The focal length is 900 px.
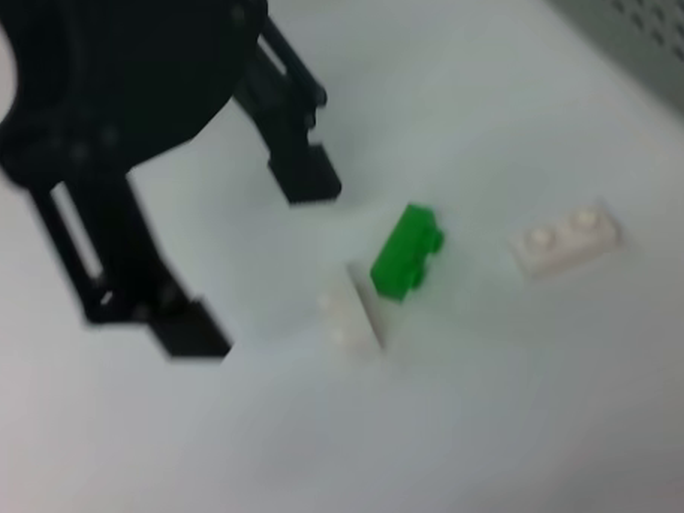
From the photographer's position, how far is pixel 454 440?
11.06 inches

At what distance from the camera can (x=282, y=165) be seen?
30.6 centimetres

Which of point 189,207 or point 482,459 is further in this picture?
point 189,207

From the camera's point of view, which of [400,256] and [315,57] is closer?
[400,256]

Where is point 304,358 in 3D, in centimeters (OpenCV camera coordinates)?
(-1.3, 3.5, 31.1)

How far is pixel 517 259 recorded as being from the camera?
31.0cm

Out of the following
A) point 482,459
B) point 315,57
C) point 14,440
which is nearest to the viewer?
point 482,459

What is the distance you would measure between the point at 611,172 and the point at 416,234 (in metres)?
0.07

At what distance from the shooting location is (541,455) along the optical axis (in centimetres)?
27.2

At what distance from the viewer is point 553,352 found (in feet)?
0.94

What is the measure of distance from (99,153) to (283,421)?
133 millimetres

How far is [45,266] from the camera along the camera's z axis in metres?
0.37

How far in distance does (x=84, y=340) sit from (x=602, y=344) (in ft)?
0.61

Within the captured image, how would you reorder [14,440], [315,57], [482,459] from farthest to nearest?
[315,57] > [14,440] > [482,459]

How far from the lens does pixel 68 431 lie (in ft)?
1.06

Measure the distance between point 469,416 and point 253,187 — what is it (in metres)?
0.13

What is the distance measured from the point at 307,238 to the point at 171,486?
0.10 metres

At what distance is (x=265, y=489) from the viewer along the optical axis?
0.29 meters

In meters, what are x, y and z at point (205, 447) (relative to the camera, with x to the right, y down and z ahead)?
(-0.045, 0.064, 0.303)

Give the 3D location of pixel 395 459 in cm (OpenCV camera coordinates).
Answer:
(1.7, 6.3, 28.3)

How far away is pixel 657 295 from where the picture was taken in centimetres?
28.9

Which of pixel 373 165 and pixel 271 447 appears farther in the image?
pixel 373 165

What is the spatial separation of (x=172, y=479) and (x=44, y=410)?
0.06 meters
